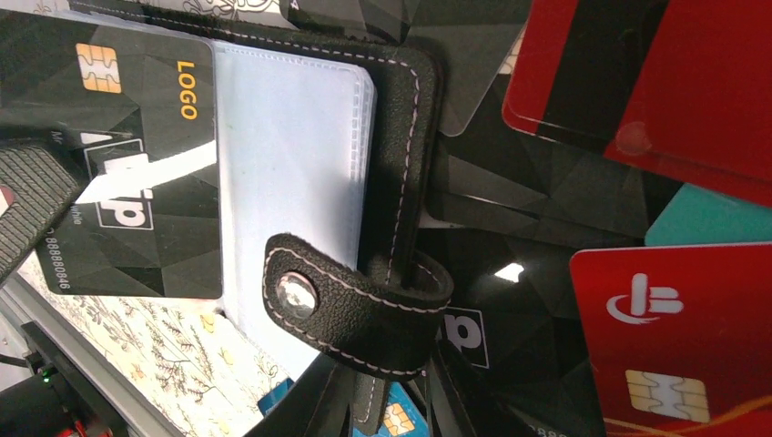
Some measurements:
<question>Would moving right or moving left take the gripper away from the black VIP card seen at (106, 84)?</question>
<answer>right</answer>
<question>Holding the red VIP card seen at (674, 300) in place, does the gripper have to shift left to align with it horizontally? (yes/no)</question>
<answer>no</answer>
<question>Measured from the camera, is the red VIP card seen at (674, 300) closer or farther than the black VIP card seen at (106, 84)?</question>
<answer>closer</answer>
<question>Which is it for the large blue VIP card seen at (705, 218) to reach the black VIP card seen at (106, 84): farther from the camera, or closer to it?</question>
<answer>farther</answer>
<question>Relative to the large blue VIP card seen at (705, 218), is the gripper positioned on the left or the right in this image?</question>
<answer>left</answer>
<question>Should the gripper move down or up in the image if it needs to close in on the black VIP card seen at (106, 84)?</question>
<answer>up</answer>
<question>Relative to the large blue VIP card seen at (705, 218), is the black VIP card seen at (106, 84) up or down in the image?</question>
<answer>up</answer>
